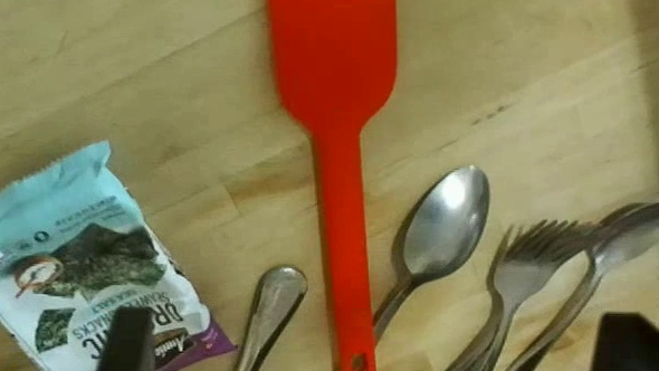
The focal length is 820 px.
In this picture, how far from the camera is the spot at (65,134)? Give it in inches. Looks like 14.5 in.
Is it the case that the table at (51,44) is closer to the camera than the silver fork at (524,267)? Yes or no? yes
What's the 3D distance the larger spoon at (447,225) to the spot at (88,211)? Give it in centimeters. 18.9 cm
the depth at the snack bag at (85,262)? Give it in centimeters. 36.0 cm or so.
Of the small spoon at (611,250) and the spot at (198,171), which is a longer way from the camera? The small spoon at (611,250), by depth.
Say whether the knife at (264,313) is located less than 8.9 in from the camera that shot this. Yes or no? no
